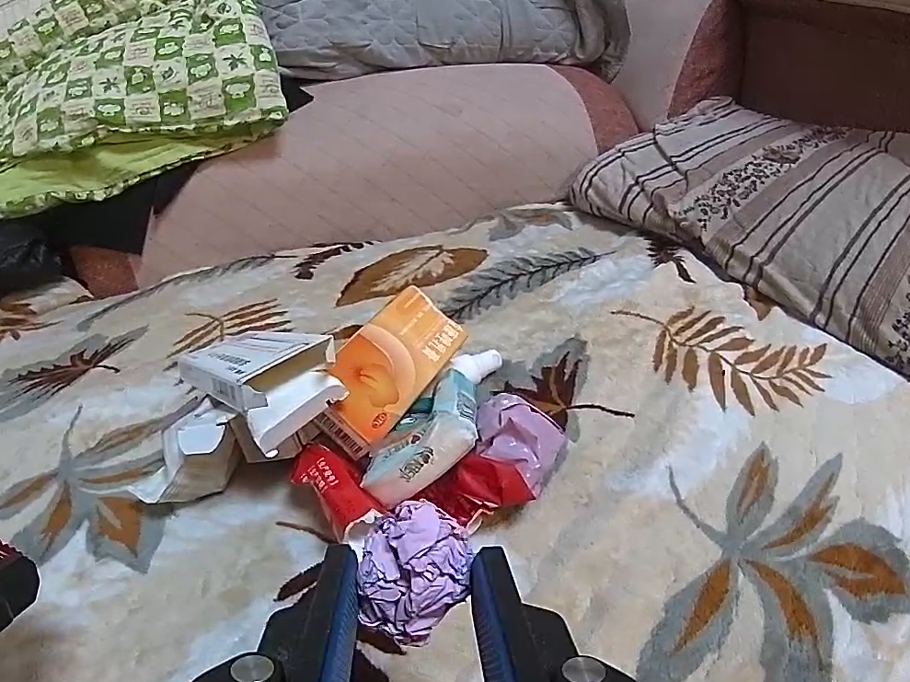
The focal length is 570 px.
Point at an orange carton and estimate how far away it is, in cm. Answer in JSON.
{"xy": [397, 354], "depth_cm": 29.4}
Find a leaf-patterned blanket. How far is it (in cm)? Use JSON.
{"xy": [765, 512], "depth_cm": 23.0}
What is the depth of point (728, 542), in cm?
22.1
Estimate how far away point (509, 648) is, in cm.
8.4
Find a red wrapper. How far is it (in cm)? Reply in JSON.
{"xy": [319, 467], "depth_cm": 25.7}
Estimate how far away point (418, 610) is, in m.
0.128
